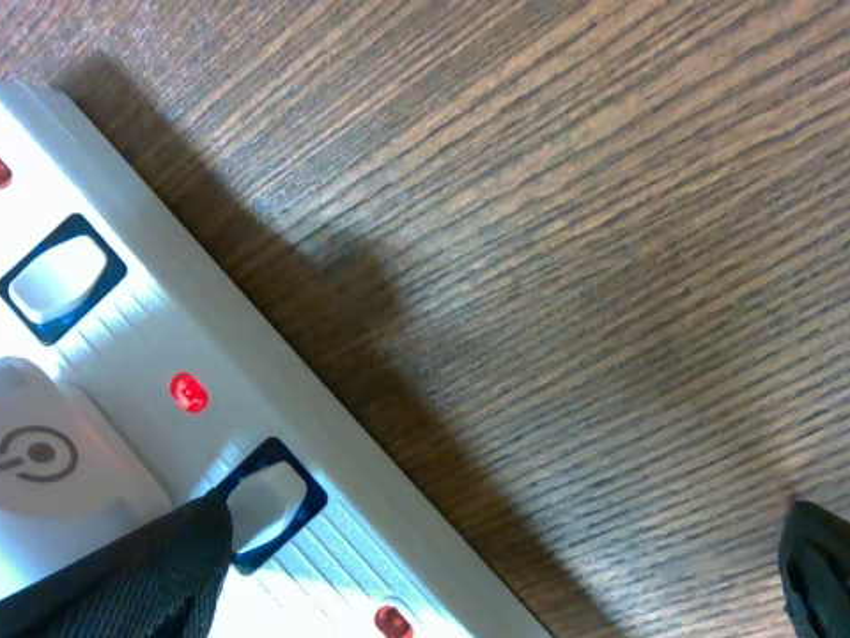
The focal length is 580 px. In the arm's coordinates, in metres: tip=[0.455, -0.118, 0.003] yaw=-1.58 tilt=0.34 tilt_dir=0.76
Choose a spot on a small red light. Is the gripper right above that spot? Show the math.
Small red light: at (190, 396)
Going straight down, the gripper lands at: (524, 487)
Offset right in the image: about -0.054 m
Offset up in the image: about 0.020 m
Image right, in the arm's axes = (cos(yaw), sin(yaw)) = (cos(-1.58), sin(-1.58)) = (-0.009, -1.000)
Image up, in the arm's axes = (-sin(yaw), cos(yaw)) = (1.000, -0.009)
Move = offset right * image right + offset up * image up = -0.054 * (-0.009, -1.000) + 0.020 * (1.000, -0.009) = (0.020, 0.054) m
New position = tip + move = (0.455, -0.118) + (0.020, 0.054) = (0.475, -0.064) m
Length of the move = sqrt(0.020^2 + 0.054^2) = 0.058 m
Lined up (within 0.02 m)? 0.058 >= 0.02, so no
